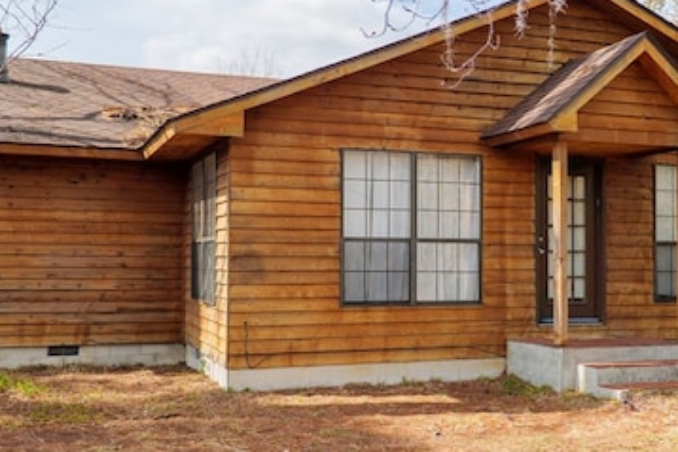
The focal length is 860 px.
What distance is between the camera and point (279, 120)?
375 inches

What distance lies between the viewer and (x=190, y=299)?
456 inches

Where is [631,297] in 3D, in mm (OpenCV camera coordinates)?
(3732, 917, 10723)

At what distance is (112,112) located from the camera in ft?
40.9

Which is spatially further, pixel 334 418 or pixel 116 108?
pixel 116 108

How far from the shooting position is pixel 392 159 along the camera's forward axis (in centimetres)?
997

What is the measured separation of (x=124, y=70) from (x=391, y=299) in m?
7.90

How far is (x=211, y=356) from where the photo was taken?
33.7 feet

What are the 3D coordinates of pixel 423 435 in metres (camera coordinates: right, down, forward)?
(0.73, 1.83, 7.38)

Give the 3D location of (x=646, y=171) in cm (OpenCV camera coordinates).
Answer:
(396, -71, 1084)

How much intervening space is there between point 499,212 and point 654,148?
6.36 ft

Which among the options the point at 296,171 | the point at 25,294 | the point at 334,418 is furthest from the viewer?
the point at 25,294

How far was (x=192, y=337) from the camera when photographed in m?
11.4

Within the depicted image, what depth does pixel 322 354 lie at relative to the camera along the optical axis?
9671 millimetres

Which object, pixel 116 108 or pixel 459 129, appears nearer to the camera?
pixel 459 129

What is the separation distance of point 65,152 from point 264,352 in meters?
3.75

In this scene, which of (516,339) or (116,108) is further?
(116,108)

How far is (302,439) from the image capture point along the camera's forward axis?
23.4ft

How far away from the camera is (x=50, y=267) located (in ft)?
37.9

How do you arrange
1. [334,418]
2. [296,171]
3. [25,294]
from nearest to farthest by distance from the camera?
[334,418] < [296,171] < [25,294]

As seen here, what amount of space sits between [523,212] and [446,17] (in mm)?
6017

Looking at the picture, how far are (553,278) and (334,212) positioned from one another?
2.89 m

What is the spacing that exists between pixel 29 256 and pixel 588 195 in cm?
729
